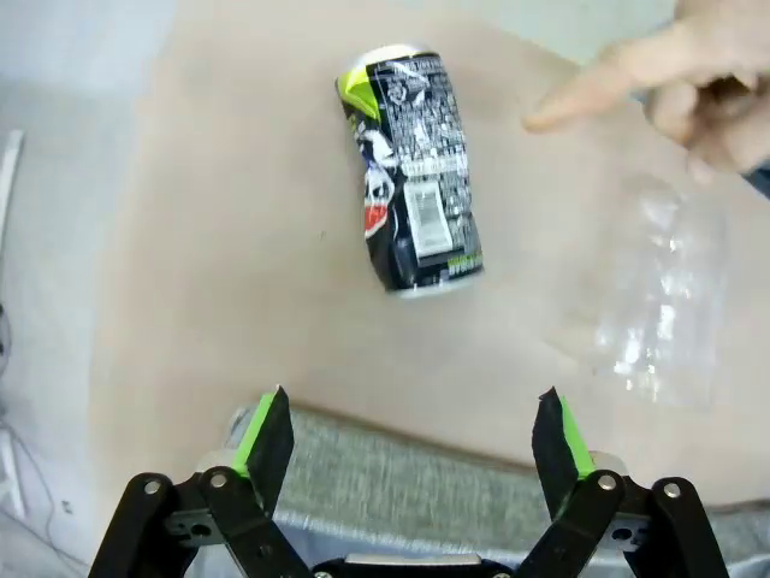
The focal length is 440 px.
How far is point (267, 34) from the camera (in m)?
0.205
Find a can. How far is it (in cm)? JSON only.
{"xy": [397, 95], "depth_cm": 17.8}
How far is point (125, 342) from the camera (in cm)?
23.9
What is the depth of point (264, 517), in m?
0.084
